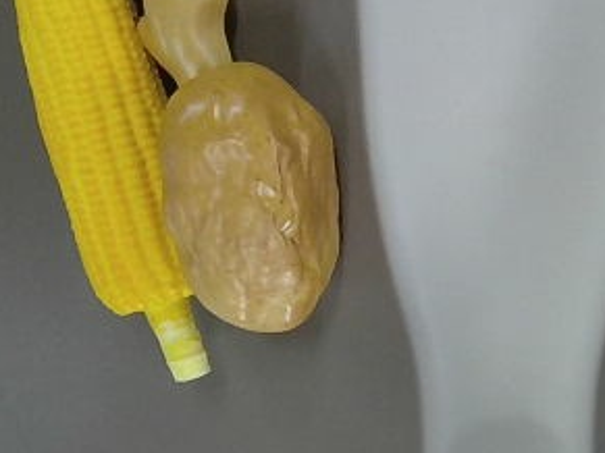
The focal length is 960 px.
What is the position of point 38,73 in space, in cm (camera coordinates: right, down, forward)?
(-9.5, -5.5, 36.6)

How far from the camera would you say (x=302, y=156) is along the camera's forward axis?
322 millimetres

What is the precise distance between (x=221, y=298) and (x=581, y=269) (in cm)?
18.8

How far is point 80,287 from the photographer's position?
441 millimetres

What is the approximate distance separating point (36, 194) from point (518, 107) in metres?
0.32

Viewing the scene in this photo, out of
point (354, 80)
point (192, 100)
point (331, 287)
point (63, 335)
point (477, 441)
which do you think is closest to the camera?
point (477, 441)

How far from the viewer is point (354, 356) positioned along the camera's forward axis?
0.37 metres

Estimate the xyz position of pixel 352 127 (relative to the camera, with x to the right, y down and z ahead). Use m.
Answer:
(0.018, -0.036, 0.350)

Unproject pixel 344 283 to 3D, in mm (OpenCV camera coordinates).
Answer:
(16, 22, 365)

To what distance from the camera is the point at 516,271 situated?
0.541 feet

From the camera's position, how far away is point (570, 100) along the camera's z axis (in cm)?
16.7

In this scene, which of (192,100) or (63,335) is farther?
(63,335)

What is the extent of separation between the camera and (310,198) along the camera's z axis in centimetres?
32.4

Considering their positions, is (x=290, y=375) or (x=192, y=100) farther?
(x=290, y=375)

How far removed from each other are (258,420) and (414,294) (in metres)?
0.24

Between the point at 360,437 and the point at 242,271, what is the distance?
93 millimetres

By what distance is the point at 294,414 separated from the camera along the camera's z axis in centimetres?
39.0

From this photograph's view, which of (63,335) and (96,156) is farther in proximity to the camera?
(63,335)

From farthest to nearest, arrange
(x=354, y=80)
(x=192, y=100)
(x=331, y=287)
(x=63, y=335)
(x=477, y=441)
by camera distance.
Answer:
(x=63, y=335) > (x=331, y=287) > (x=354, y=80) > (x=192, y=100) > (x=477, y=441)

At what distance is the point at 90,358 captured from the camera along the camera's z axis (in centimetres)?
44.7

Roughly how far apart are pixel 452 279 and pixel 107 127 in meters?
0.22

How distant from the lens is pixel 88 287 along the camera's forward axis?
0.44 m

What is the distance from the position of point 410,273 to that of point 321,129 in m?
0.17
